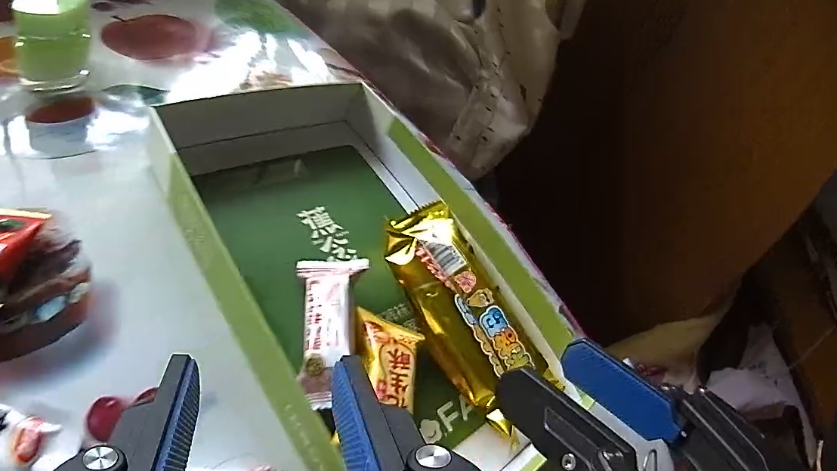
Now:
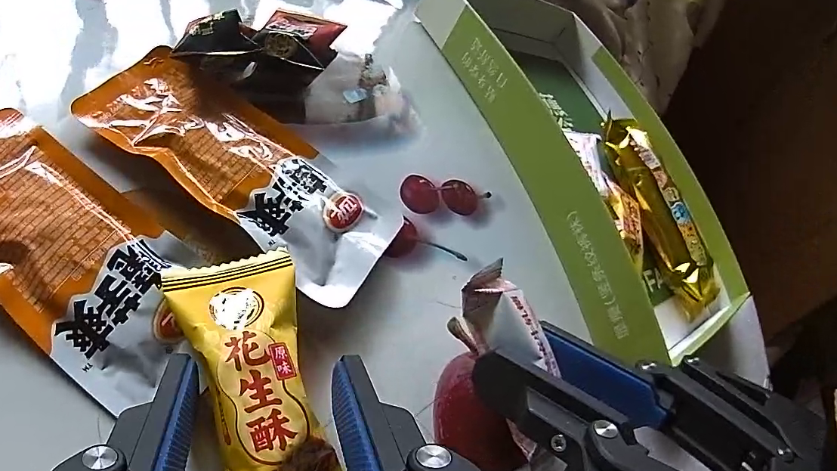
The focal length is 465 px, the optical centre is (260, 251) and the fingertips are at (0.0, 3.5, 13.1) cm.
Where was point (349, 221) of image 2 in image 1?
[33, 453]
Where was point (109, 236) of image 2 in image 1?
out of view
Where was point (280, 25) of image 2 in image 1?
out of view
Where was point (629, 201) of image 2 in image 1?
[400, 339]
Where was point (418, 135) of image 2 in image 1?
[117, 339]
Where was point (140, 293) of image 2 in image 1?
out of view
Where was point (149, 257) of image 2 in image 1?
out of view
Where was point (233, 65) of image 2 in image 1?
out of view
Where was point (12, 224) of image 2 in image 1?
out of view
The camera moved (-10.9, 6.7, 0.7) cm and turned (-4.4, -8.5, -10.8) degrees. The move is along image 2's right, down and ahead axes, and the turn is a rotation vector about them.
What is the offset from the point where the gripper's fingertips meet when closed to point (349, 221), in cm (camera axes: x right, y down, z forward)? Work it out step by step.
In image 1: (33, 453)
Lens distortion: too large to triangulate
Depth ≈ 15.7 cm
Right of the camera = (x - centre x) × depth / focal length = (349 - 260) × 15.7 / 465 = 3.0 cm
Down from the camera = (y - centre y) × depth / focal length = (221 - 251) × 15.7 / 465 = -1.0 cm
Offset = (right, down, depth) - fingertips = (3.0, -1.0, 15.7) - (0.0, 3.5, 13.1) = (3.0, -4.5, 2.6) cm
Would the fingertips close on that exact spot? no
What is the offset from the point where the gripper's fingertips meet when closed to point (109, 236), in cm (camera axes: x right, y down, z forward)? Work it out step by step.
In image 1: out of view, so can't triangulate
Depth ≈ 13.6 cm
Right of the camera ≈ -4.6 cm
Down from the camera ≈ -0.5 cm
Offset = (right, down, depth) - fingertips = (-4.6, -0.5, 13.6) - (0.0, 3.5, 13.1) = (-4.6, -4.0, 0.5) cm
Would the fingertips close on that exact spot? no
